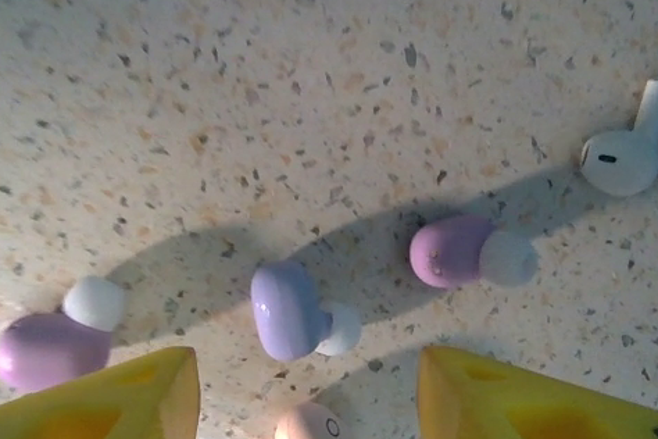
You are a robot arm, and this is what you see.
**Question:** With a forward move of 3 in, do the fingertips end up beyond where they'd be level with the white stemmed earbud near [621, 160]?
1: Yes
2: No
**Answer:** 1

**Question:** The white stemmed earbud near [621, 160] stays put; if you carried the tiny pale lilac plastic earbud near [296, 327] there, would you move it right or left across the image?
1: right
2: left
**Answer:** 1

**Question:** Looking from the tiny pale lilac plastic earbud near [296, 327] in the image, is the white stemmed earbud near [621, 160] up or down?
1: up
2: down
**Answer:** 1

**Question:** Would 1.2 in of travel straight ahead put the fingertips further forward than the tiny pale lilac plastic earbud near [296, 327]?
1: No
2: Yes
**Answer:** 2

